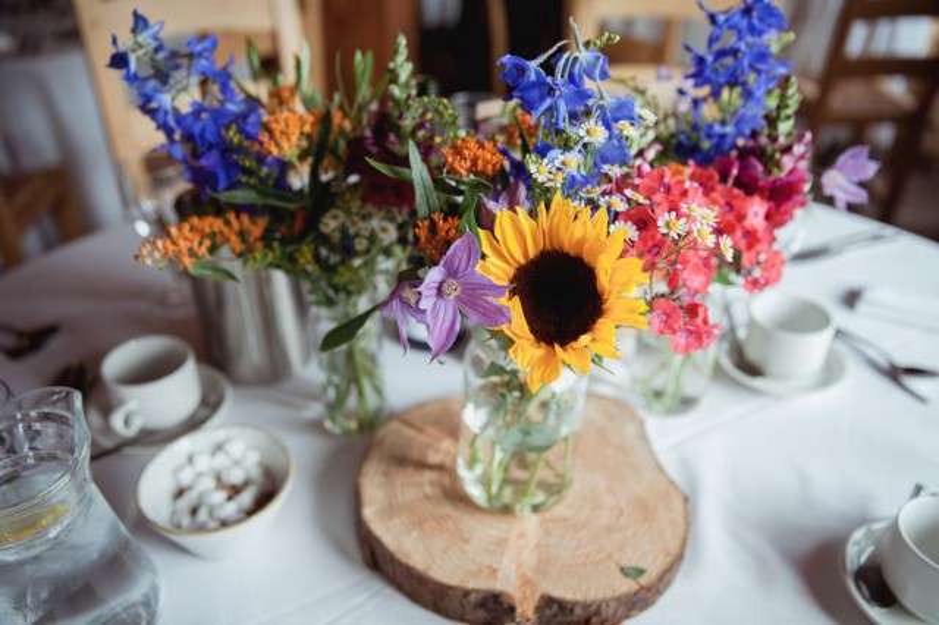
> How wide should I open the fingers to get around the clear glass jar seen at (515, 433)? No need to be exact.
Looks like 87 millimeters.
> Test: the white bowl seen at (228, 534) width greater than 220 millimeters? (yes/no)
no
> How far is the clear glass jar seen at (515, 433) to the white bowl seen at (228, 534)? No need to be exact.
Straight line: 209 millimeters.
> I'd like the distance from the camera to the white bowl seen at (228, 534). No need to be exact.
It's 606 millimeters away.
> Give your best guess for how wide the bowl of sugar cubes seen at (216, 489) is. No need to be exact.
116 millimeters or so.
> Please estimate the real-world length of the white plate seen at (159, 439), taking its longest visible dimension. No need to be exact.
It measures roughly 123 millimeters.
